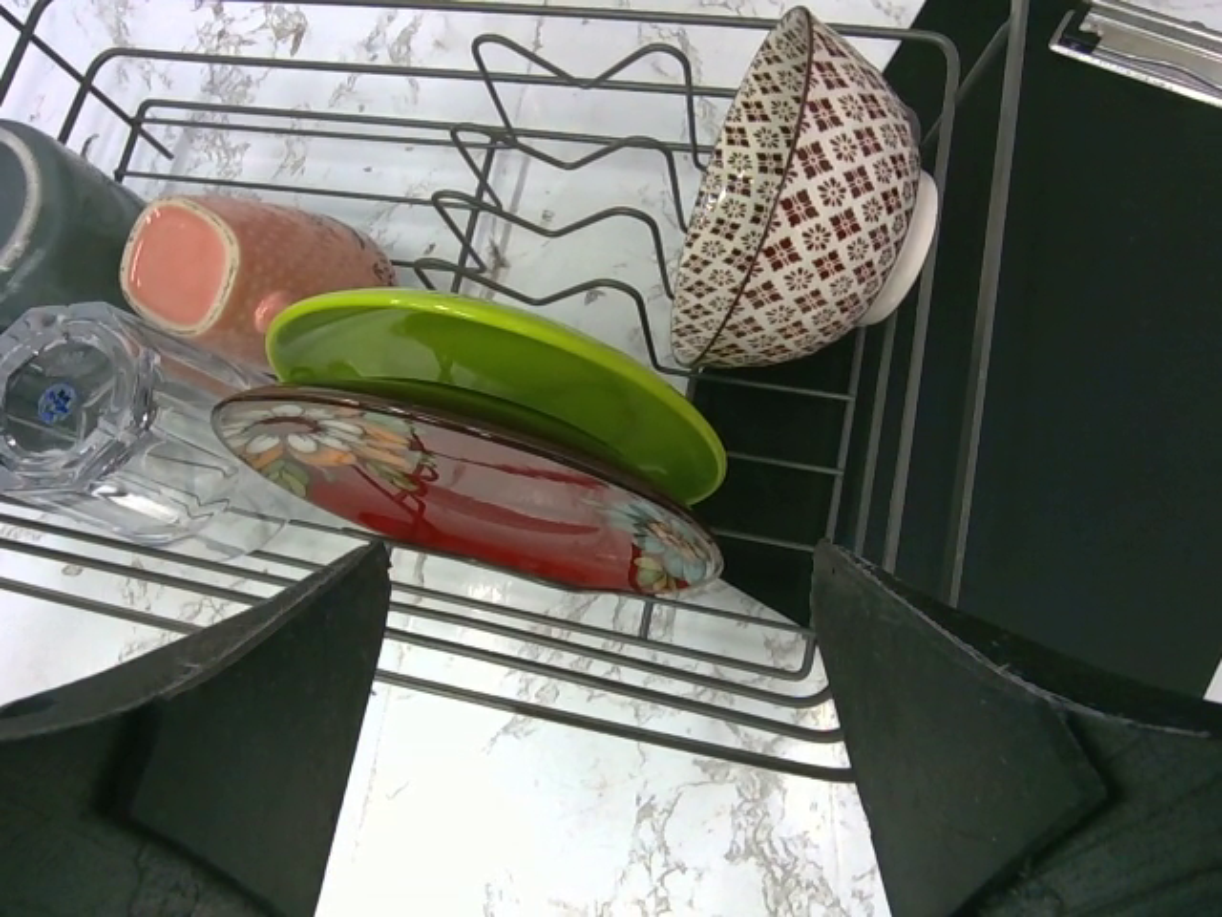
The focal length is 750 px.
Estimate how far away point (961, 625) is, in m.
0.10
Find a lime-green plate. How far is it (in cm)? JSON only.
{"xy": [497, 363], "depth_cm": 19.0}
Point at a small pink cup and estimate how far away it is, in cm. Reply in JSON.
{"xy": [230, 258], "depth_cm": 24.0}
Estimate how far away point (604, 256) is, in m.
0.34
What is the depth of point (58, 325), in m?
0.24
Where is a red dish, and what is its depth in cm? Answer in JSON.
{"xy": [440, 478], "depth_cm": 24.5}
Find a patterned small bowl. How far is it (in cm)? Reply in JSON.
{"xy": [793, 191], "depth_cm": 19.8}
